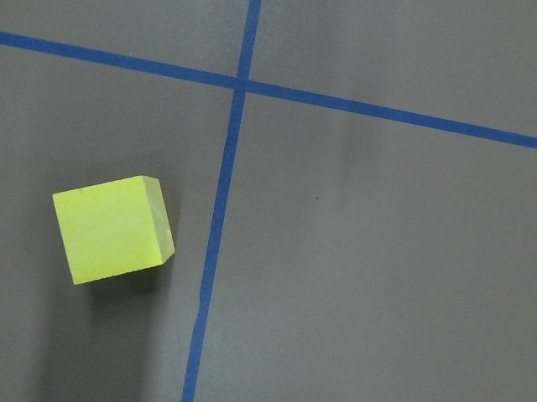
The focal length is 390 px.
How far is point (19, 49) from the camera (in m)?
0.31
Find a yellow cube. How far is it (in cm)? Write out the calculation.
Position in the image: (114, 225)
Opposite edges: (104, 184), (125, 272)
Apparent size = √((125 - 104)² + (272 - 184)²) = 90 px
Real size ≈ 6.1 cm
Distance from the camera = focal length · real size / apparent size = 390 · 6.1 / 90 = 26.4 cm
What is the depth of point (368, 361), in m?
0.34
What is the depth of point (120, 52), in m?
0.32
